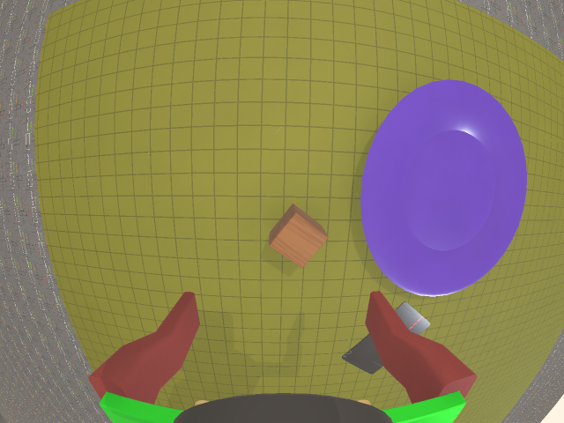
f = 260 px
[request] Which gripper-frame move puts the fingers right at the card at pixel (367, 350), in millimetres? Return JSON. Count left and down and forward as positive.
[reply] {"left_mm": -85, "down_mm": 121, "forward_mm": 93}
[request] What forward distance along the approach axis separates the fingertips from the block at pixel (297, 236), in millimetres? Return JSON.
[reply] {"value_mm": 64}
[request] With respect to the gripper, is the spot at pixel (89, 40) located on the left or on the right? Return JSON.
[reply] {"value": "left"}
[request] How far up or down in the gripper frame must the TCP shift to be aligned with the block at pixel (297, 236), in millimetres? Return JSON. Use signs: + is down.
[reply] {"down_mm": -14}
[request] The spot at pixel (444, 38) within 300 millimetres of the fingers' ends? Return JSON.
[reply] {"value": true}
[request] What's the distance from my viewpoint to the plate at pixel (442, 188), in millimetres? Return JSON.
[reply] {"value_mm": 191}
